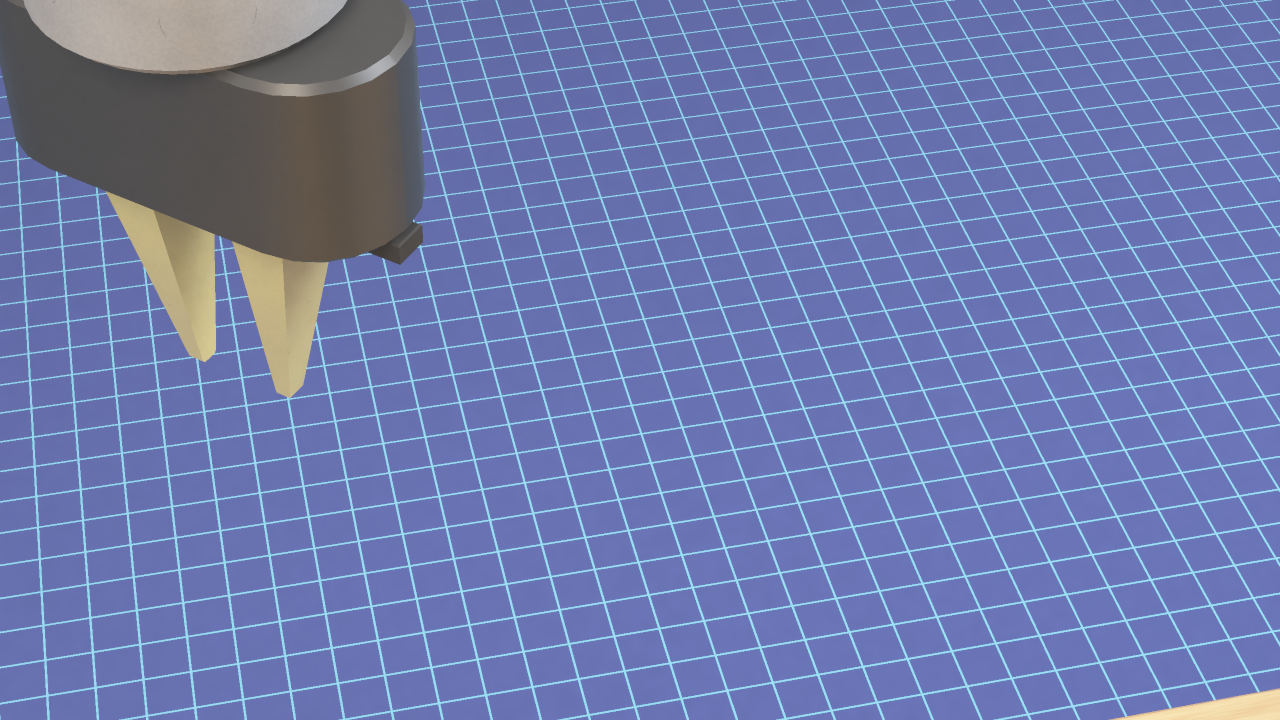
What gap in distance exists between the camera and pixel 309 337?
0.575 m

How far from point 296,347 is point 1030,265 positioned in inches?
55.32

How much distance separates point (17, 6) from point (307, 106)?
2.94 inches

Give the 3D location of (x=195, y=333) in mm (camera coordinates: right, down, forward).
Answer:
(-113, -7, 586)

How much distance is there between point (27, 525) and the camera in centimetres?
168.2

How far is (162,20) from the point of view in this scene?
0.475 meters

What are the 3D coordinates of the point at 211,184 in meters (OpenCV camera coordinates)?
(-0.095, -0.039, 0.512)

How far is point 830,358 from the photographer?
1.825m

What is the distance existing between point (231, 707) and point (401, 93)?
1120 mm

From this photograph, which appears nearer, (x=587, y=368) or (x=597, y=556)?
(x=597, y=556)

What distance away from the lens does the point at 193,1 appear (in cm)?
47.2

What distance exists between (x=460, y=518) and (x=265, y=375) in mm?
223

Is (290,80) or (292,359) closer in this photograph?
(290,80)

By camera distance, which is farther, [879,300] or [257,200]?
[879,300]

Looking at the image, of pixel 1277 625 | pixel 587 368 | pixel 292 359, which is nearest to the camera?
pixel 292 359

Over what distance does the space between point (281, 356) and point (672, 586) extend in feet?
3.582

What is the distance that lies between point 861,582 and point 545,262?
0.426 m

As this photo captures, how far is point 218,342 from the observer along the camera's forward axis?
183.2cm

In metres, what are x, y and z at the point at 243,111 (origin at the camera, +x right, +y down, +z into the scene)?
(-0.085, -0.053, 0.492)

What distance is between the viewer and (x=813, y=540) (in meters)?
1.679

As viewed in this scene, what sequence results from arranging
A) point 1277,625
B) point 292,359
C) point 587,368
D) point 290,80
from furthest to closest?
point 587,368 > point 1277,625 > point 292,359 > point 290,80

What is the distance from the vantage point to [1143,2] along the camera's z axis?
220.6 cm

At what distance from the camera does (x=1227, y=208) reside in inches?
77.63
